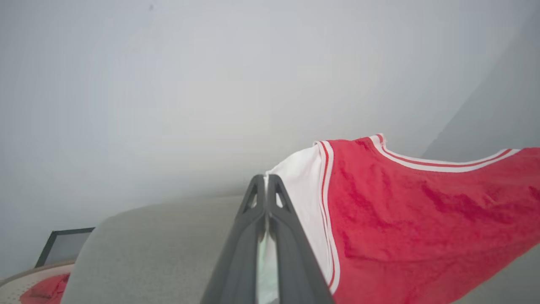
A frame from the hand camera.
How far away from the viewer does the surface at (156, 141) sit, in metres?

0.475

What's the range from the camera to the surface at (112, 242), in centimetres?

37.6

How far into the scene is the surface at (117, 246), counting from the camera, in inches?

14.6

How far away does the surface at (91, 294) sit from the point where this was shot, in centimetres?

31.3

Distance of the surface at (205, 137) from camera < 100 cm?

yep

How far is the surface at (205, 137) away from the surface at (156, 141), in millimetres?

109

